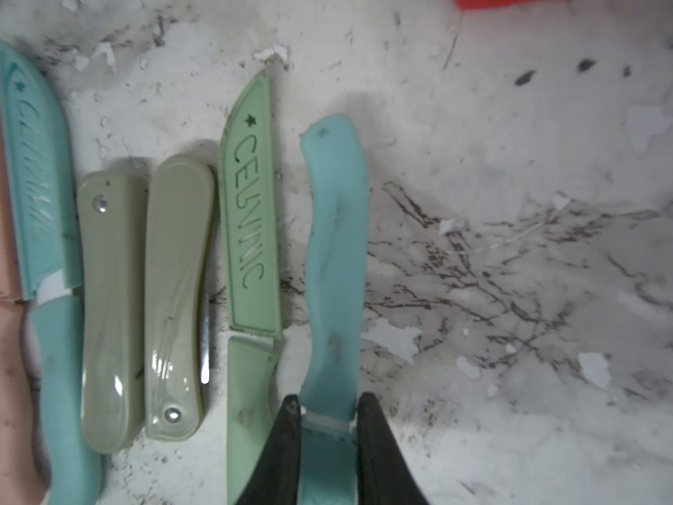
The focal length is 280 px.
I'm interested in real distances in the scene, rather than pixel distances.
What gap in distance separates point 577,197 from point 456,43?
0.215 ft

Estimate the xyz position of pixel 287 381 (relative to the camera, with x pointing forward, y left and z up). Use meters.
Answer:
(0.112, 0.020, -0.048)

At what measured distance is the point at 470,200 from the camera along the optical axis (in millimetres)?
104

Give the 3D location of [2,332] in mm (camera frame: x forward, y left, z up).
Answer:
(104, 131, -29)

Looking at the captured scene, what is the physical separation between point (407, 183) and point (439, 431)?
0.090 m

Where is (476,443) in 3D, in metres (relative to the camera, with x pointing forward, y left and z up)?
(0.114, -0.055, -0.070)

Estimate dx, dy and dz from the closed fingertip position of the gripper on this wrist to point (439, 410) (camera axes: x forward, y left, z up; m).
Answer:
(0.017, -0.044, -0.007)

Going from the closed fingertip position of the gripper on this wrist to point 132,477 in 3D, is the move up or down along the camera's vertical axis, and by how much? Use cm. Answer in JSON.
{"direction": "down", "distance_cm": 4.0}

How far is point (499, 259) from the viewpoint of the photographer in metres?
0.106

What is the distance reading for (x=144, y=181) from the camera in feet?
0.333

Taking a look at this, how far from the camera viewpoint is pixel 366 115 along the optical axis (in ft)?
0.331

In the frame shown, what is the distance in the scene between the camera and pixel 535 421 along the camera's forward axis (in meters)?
0.113

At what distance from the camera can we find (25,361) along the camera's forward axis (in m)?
0.113

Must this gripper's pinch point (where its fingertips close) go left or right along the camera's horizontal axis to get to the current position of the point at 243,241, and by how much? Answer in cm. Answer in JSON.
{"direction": "left", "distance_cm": 2.9}

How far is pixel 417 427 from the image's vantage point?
0.373 ft

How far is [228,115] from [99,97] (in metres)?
0.050

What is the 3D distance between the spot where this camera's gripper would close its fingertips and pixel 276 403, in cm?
2.8

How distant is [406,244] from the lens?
0.106 m

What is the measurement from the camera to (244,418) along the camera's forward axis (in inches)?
4.03

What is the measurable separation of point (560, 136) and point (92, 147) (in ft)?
0.558

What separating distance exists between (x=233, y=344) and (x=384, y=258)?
0.210ft
